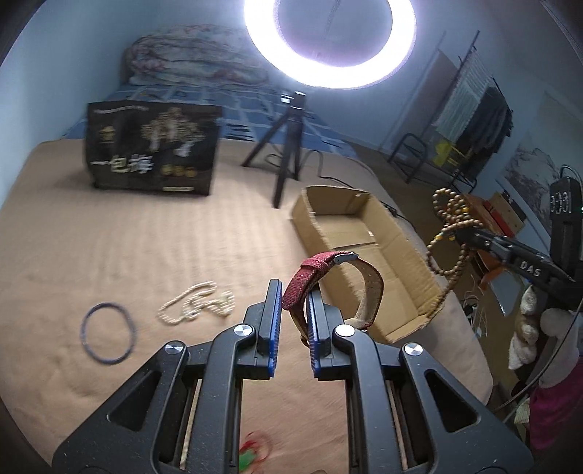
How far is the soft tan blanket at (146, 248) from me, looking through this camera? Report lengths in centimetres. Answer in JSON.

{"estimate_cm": 25}

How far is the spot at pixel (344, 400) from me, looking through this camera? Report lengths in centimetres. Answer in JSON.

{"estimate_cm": 20}

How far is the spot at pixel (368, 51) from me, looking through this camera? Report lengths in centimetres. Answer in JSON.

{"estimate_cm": 25}

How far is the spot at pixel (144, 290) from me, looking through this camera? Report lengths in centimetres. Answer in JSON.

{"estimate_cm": 21}

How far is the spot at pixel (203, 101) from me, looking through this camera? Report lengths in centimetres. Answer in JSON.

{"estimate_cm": 69}

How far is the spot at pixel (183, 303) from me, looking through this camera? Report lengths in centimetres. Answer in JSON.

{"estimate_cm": 22}

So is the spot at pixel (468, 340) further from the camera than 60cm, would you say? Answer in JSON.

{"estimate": false}

